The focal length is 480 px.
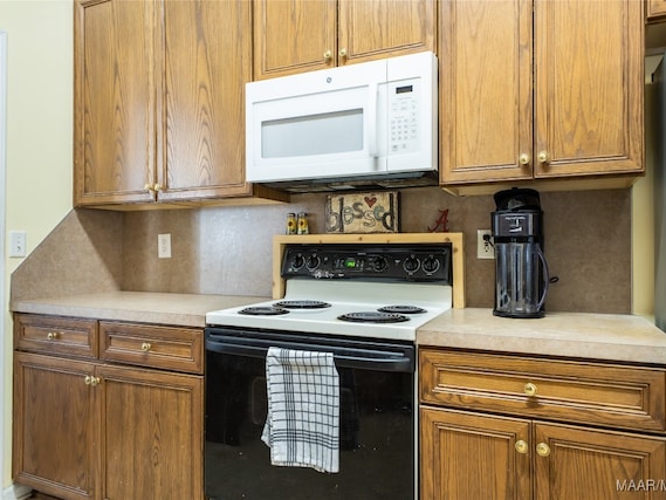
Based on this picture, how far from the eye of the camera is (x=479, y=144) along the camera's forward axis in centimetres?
160

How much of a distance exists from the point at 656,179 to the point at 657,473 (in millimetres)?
941

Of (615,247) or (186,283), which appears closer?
(615,247)

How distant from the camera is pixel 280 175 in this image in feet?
5.99

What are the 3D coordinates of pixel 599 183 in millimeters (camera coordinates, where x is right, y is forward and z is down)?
(893, 1624, -223)

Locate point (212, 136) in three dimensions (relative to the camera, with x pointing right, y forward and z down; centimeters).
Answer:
(-51, 201, -48)

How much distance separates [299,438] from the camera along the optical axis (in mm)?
1472

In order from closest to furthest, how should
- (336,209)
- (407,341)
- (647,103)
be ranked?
(407,341)
(647,103)
(336,209)

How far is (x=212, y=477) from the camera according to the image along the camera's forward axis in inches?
64.3

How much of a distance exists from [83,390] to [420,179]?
5.24 ft

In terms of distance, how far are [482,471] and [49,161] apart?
2.25 metres

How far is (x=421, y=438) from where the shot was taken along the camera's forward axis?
1.37 meters

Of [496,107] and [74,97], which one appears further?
[74,97]

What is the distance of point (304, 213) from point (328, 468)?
1.13m

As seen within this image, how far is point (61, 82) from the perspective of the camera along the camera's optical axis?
2285 mm

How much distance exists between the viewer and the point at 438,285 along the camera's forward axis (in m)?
1.88

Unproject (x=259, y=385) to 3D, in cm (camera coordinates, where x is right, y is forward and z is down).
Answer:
(-24, 157, 45)

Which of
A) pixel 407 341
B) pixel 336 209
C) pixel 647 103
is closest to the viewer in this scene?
pixel 407 341

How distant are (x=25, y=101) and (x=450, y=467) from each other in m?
2.31

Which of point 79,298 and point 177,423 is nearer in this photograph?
point 177,423

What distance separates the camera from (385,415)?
4.54 feet

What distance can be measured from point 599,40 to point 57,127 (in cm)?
229

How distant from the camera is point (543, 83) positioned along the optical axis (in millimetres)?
1515
